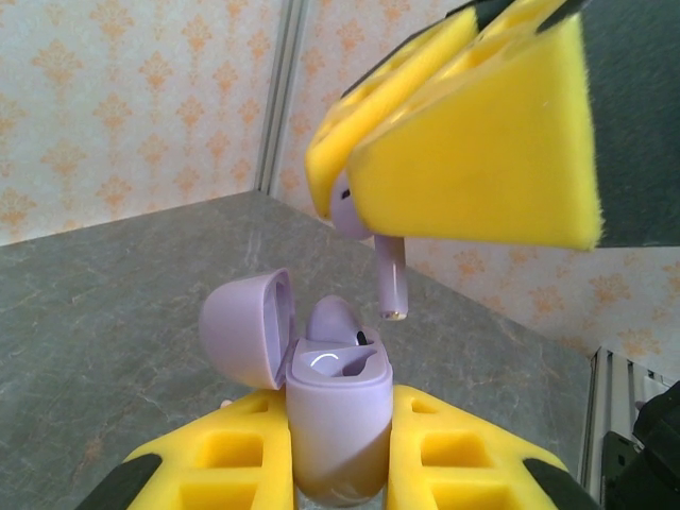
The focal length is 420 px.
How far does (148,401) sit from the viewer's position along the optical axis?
1.275 ft

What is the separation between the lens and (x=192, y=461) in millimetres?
62

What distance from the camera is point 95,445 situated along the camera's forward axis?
1.114 feet

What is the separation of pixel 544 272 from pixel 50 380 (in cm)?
69.0

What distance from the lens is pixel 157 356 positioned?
43.8 cm

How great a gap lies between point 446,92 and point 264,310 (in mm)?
46

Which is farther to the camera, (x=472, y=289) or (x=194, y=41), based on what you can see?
(x=472, y=289)

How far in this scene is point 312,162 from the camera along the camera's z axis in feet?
0.280

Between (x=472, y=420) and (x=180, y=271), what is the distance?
0.563 meters

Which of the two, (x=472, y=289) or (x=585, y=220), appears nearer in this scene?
(x=585, y=220)

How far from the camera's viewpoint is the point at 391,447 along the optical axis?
2.56 inches

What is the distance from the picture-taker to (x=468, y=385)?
51.7cm

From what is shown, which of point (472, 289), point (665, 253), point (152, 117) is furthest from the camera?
point (472, 289)

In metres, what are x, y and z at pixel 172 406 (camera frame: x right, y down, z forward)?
(-0.152, 0.141, 0.390)

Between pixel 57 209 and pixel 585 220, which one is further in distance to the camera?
pixel 57 209

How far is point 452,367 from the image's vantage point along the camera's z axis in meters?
0.541

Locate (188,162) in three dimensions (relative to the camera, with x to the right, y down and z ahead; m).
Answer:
(-0.270, -0.173, 0.769)

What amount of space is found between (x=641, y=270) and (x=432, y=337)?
0.333m

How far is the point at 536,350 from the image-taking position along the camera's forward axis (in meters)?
0.622

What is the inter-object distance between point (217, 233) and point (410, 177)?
26.38 inches

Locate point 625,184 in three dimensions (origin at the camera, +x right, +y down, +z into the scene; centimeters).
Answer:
(4.6, -1.1, 6.5)

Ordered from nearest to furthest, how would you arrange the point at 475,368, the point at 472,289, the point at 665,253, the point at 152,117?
the point at 475,368, the point at 665,253, the point at 152,117, the point at 472,289

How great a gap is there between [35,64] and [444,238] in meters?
0.631
